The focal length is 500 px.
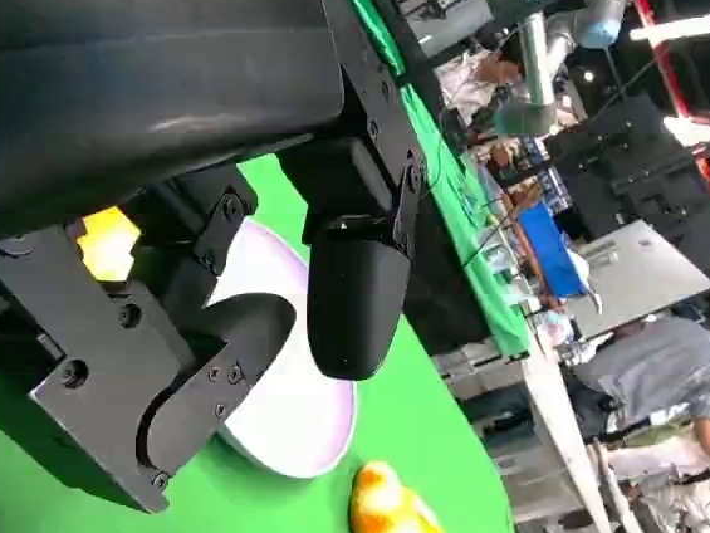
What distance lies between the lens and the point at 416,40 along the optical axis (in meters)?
1.457

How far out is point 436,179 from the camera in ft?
3.446

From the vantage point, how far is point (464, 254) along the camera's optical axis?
107.1cm

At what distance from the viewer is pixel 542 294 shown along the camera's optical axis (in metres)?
1.179

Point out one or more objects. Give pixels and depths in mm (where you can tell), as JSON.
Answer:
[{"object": "person", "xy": [686, 379]}, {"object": "plate", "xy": [298, 417], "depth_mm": 370}, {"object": "bread", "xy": [108, 240], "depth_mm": 284}]

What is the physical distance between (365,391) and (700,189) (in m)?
2.103

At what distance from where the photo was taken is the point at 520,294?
1142 millimetres

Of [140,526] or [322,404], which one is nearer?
[140,526]

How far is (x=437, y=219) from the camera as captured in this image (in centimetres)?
105.7

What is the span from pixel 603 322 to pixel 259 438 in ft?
4.210

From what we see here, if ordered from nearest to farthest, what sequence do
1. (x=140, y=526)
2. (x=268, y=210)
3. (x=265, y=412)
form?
1. (x=140, y=526)
2. (x=265, y=412)
3. (x=268, y=210)

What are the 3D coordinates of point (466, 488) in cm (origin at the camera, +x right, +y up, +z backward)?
(14.3, -28.6, -63.8)

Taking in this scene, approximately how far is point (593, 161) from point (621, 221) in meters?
0.320

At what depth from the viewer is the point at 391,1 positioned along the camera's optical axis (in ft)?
4.369

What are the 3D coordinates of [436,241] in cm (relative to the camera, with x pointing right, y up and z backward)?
(17.6, 5.3, -107.6)

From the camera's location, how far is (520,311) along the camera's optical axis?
1220 millimetres

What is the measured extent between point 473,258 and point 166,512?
2.967 ft

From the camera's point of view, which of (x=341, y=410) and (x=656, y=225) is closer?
(x=341, y=410)
